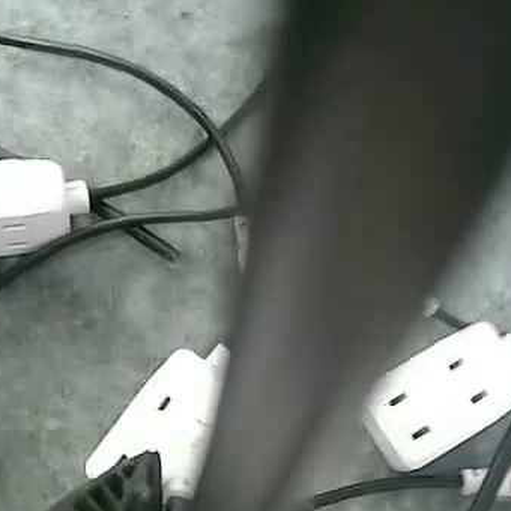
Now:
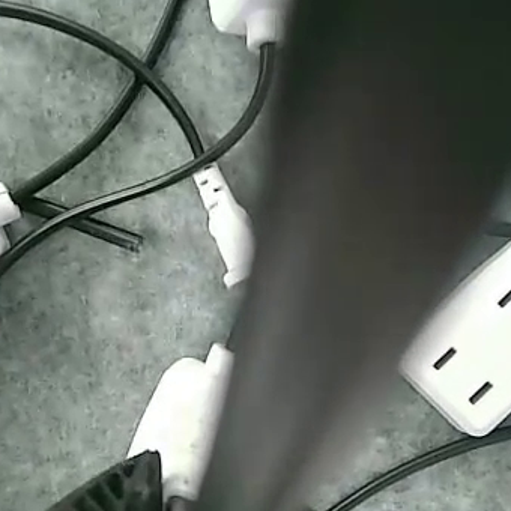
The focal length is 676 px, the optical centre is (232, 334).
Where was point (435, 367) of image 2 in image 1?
[389, 403]
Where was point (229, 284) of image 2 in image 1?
hidden
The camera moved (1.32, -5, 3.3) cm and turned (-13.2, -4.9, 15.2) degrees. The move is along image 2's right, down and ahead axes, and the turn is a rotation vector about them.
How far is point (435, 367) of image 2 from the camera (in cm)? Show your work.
In image 1: (389, 403)
Lens distortion: small
Without the rotation = (389, 403) rotated by (13.2, 4.9, -15.2) degrees = (445, 195)
Parallax in y = 195 - 367 = -172 px
Pixels from centre = 195 - 334 = -139 px
Depth = (focal length * move down - pixels from centre * move ahead) / parallax = (676 * (-5) - (-139) * 3.3) / (-172) = (-3380 - (-458.7)) / (-172) = -2921.3 / (-172) = 17.0 cm
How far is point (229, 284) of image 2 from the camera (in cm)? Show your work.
In image 1: hidden, so can't triangulate
Estimated depth ~ 19.0 cm
